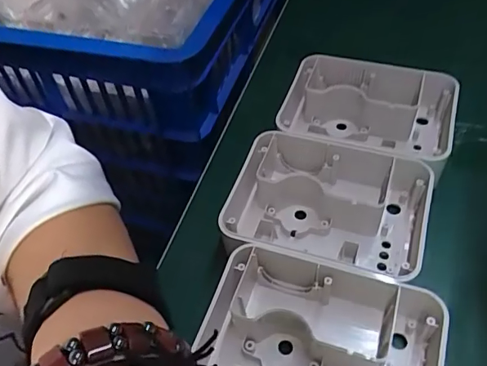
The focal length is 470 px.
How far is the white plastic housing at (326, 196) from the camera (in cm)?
32.7
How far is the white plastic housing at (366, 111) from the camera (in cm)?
37.5
